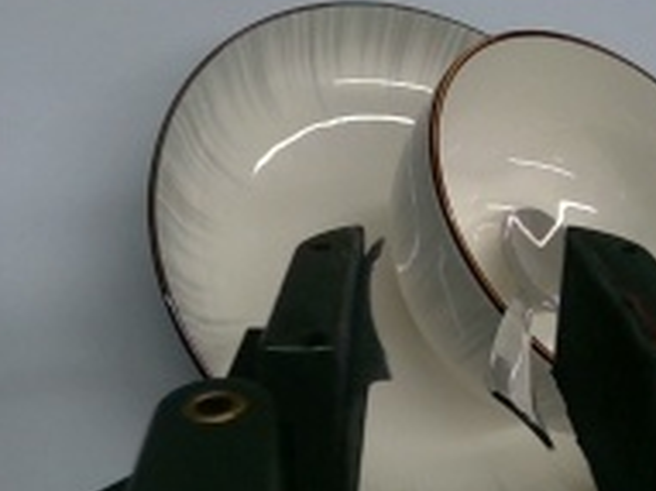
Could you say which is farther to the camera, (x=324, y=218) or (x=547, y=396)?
(x=324, y=218)

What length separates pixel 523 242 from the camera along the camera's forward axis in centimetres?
20.8

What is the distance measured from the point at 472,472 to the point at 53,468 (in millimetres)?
110

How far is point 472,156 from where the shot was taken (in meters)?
0.21

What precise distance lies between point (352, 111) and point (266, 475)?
0.20 meters

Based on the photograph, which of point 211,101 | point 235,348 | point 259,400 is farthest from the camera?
point 211,101

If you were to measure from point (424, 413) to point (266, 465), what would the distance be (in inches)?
6.15

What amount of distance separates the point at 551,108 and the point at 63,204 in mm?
145

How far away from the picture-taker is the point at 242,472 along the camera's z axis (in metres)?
0.06

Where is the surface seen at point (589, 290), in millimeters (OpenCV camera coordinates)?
(32, 5, 88)

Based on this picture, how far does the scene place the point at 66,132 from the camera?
0.747ft

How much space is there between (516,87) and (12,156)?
0.15 metres

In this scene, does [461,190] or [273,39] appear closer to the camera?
[461,190]

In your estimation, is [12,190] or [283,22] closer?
[12,190]

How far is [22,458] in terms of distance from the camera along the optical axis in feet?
0.60

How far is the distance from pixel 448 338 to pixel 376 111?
9.9 centimetres

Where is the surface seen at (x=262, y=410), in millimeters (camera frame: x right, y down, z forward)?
(-6, 16, 71)

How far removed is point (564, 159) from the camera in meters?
0.23

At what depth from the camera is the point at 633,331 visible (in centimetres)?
7.7

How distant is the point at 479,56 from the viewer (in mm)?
200

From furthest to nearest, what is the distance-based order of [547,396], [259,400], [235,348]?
[235,348]
[547,396]
[259,400]

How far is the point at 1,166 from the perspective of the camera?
216 mm

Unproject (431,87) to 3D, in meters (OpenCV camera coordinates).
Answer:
(0.037, -0.056, 0.262)
